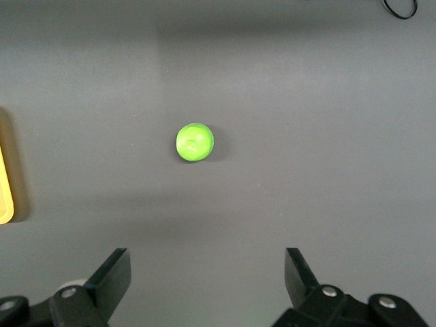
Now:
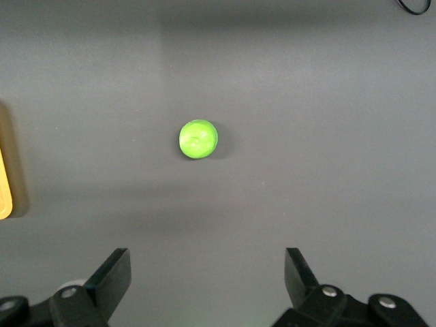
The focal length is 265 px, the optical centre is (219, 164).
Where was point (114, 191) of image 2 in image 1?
[114, 194]
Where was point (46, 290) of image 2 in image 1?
[47, 294]
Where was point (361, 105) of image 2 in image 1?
[353, 107]
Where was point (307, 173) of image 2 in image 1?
[302, 174]
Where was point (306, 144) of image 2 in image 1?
[301, 145]
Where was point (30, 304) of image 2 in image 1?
on the gripper
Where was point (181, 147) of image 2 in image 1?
[178, 150]
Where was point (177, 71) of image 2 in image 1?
[173, 77]
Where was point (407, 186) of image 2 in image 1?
[401, 185]
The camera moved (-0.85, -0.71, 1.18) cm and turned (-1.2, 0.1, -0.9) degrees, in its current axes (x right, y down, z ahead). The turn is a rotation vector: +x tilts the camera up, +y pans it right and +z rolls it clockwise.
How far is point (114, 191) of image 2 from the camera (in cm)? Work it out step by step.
In image 1: (114, 194)
Lens distortion: small
Without the rotation = (114, 194) rotated by (1.2, -0.1, 0.9) degrees = (113, 187)
Parallax in y = 187 - 191 = -4 px, too small to triangulate
Depth ≈ 58.3 cm
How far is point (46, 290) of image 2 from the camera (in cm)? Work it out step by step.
In image 1: (47, 294)
Lens distortion: small
Without the rotation = (47, 294) rotated by (1.2, -0.1, 0.9) degrees = (46, 285)
Parallax in y = 285 - 290 = -5 px, too small to triangulate
Depth ≈ 63.5 cm
